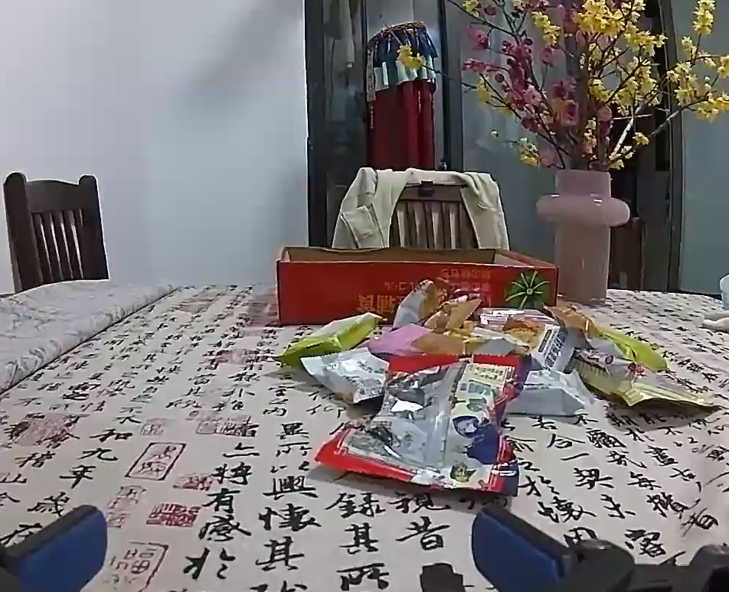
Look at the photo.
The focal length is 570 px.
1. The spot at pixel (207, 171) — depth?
About 2011 mm
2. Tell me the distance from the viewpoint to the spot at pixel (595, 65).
About 771 mm
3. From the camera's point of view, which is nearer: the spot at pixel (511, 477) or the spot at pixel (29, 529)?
The spot at pixel (29, 529)
